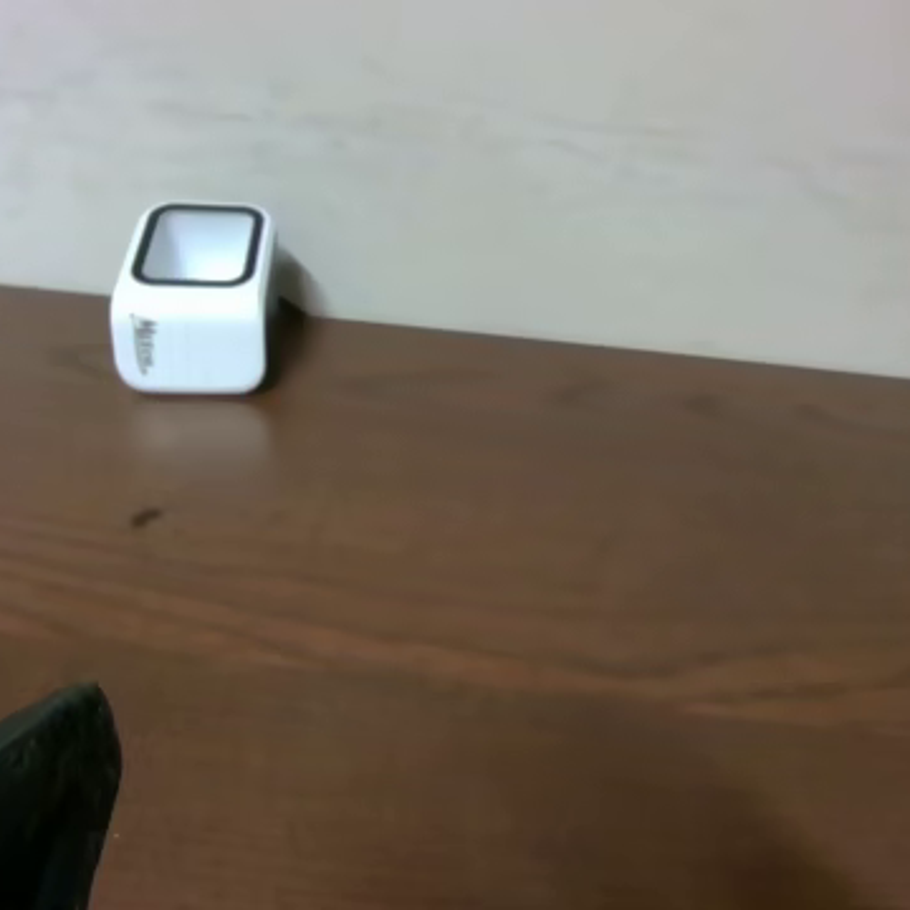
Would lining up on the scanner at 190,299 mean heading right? Nope.
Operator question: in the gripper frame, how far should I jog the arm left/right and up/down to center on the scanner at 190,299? Go 19.0 cm left and 4.4 cm down.
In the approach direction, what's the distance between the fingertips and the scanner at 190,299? Around 39.1 cm forward.
